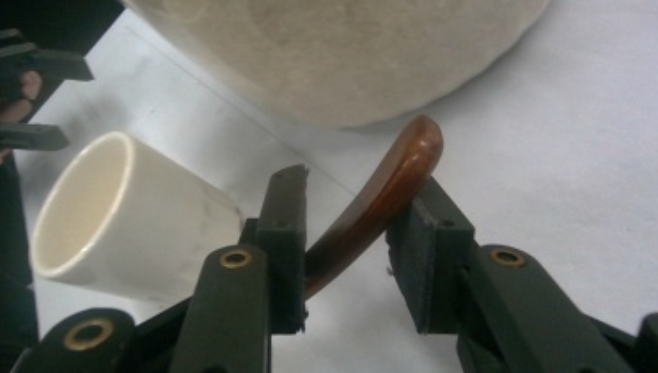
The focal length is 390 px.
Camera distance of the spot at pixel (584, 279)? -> 11 cm.
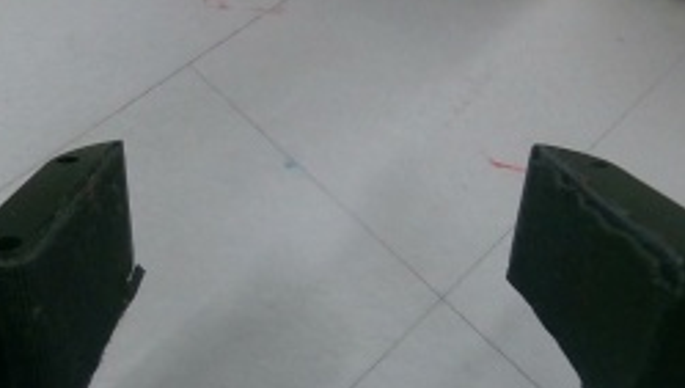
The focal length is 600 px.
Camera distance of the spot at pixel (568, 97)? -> 17 cm.
